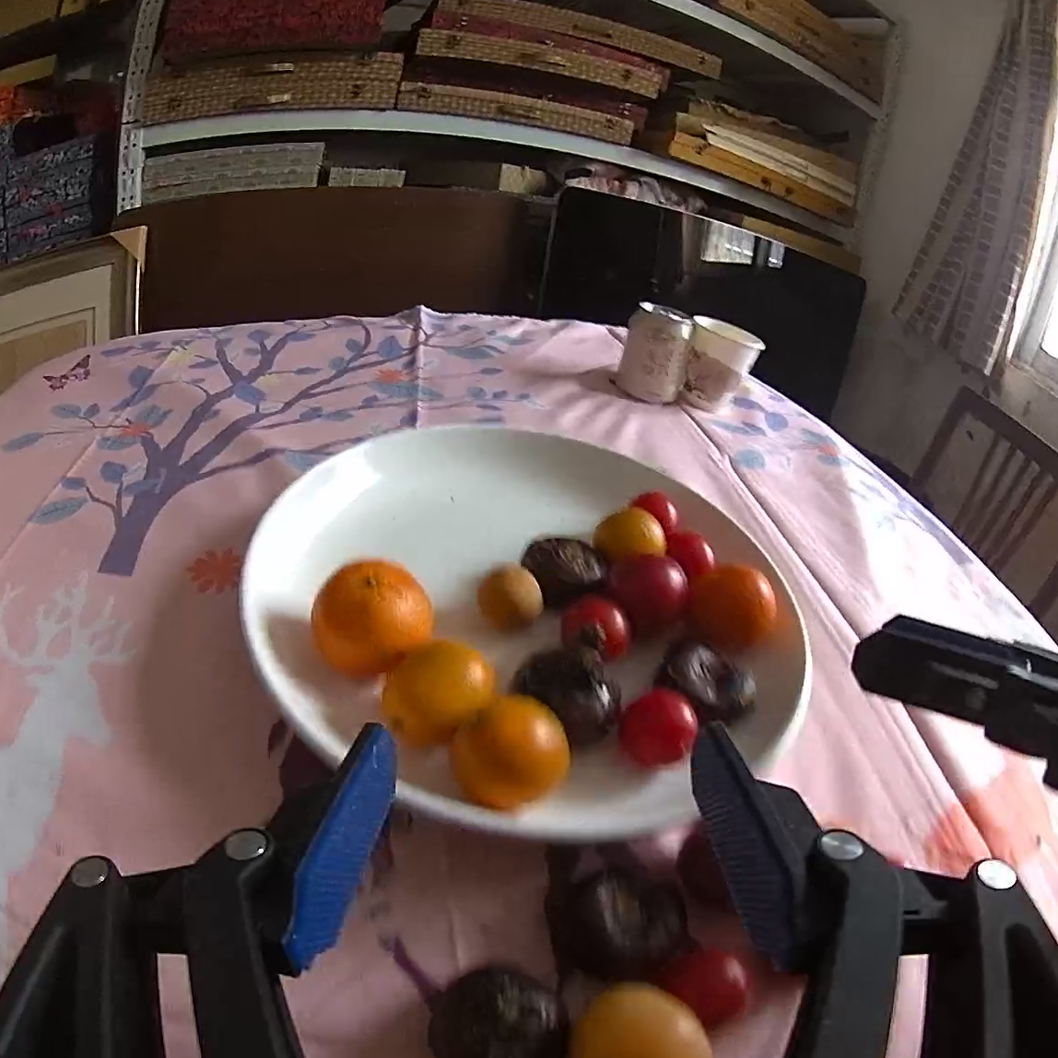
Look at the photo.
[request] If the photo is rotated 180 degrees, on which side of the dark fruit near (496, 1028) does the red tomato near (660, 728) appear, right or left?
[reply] left
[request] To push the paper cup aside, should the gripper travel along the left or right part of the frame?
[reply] right
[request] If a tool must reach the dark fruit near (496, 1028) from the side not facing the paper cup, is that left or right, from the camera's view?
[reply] left
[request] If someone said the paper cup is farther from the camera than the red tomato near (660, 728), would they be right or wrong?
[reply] right
